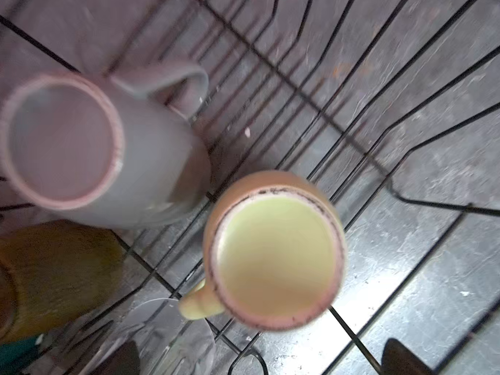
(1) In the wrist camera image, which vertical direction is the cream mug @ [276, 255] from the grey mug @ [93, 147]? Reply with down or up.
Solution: down
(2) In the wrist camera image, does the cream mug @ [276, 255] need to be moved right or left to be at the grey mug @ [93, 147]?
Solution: left
